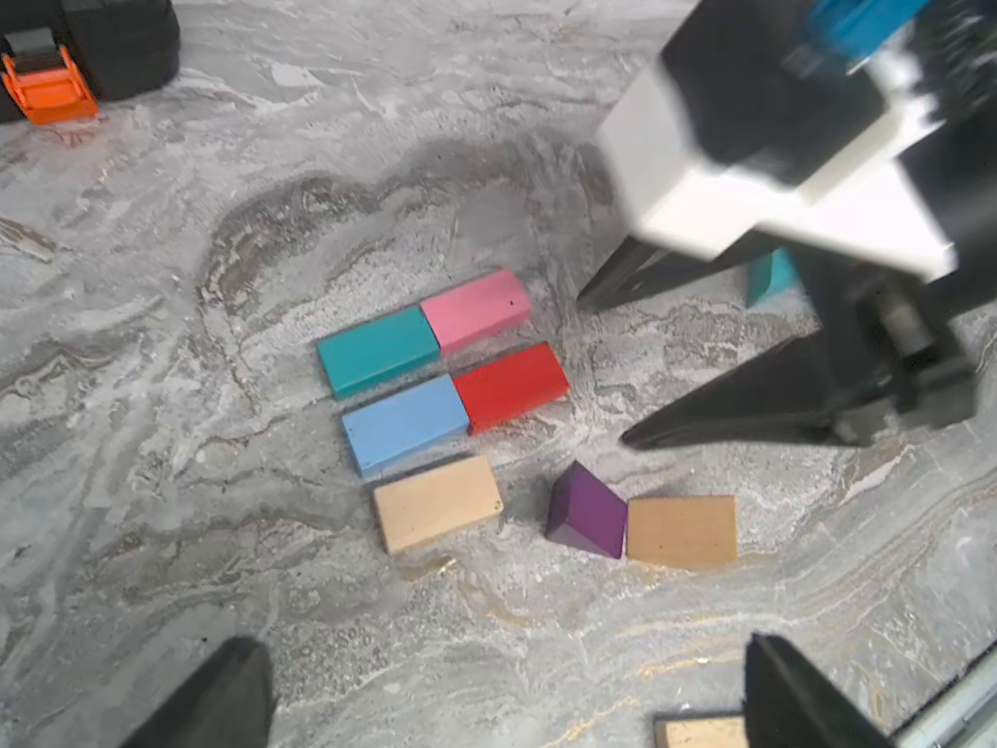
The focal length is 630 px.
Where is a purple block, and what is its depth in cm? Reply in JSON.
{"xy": [589, 514], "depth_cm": 31.5}
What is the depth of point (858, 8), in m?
0.115
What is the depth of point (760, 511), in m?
0.353
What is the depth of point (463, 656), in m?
0.296
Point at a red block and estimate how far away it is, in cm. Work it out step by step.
Location: (520, 380)
Edge pixels: (464, 406), (560, 367)
Size in the image = √((560 − 464)² + (406 − 367)²) = 104 px
True size ≈ 5.8 cm
Depth = focal length × true size ÷ size in the image = 630 × 5.8 ÷ 104 = 35.1 cm
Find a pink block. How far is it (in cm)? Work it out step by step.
Location: (476, 309)
Edge pixels: (431, 329), (525, 291)
Size in the image = √((525 − 431)² + (329 − 291)²) = 101 px
True size ≈ 5.9 cm
Depth = focal length × true size ÷ size in the image = 630 × 5.9 ÷ 101 = 36.8 cm
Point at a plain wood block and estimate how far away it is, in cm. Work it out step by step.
Location: (444, 498)
Edge pixels: (380, 522), (495, 481)
Size in the image = √((495 − 380)² + (522 − 481)²) = 122 px
True size ≈ 5.8 cm
Depth = focal length × true size ÷ size in the image = 630 × 5.8 ÷ 122 = 30.0 cm
